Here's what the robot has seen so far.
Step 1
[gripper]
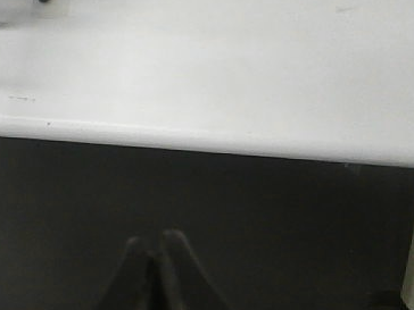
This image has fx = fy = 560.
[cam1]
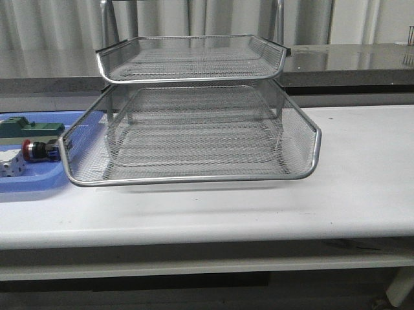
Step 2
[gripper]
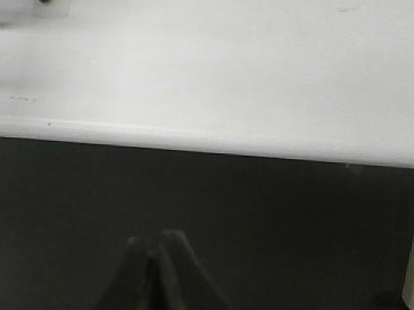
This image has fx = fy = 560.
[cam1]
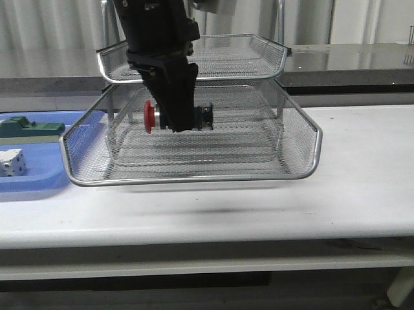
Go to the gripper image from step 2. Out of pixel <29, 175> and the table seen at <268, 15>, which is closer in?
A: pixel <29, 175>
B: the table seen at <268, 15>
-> B: the table seen at <268, 15>
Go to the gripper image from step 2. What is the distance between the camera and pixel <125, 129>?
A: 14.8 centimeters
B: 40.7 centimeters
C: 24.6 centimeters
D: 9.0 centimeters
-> B: 40.7 centimeters
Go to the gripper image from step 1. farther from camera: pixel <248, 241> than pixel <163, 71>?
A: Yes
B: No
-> A: Yes
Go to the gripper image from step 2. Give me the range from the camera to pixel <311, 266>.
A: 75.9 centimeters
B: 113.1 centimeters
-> B: 113.1 centimeters
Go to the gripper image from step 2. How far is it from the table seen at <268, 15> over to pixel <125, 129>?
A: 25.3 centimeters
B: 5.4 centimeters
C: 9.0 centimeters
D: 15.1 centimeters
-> D: 15.1 centimeters
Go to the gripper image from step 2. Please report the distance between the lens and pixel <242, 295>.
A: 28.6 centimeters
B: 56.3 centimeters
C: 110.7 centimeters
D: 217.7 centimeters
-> C: 110.7 centimeters
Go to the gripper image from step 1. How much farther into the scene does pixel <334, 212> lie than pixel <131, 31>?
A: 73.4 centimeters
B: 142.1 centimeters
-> A: 73.4 centimeters
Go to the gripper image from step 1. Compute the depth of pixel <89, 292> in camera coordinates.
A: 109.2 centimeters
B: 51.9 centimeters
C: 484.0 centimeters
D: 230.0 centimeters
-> A: 109.2 centimeters
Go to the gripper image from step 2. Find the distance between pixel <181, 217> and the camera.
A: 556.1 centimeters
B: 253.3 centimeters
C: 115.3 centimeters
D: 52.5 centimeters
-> C: 115.3 centimeters
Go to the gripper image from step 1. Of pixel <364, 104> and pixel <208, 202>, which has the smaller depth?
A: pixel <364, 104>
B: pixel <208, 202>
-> A: pixel <364, 104>
